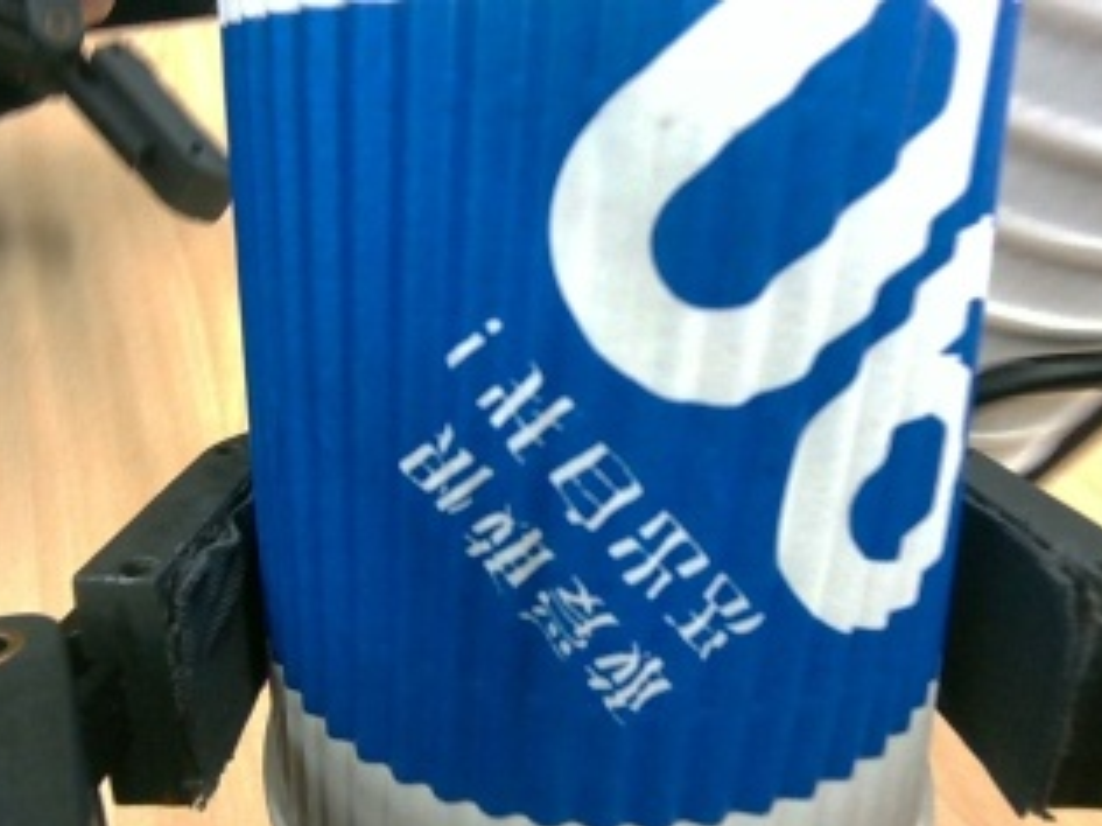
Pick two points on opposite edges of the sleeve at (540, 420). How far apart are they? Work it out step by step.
True size: about 5.7 cm
Endpoints: (250, 420), (967, 420)
Size in the image = 967 - 250 = 717 px
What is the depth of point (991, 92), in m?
0.050
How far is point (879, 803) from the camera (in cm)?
6.6
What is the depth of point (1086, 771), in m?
0.067
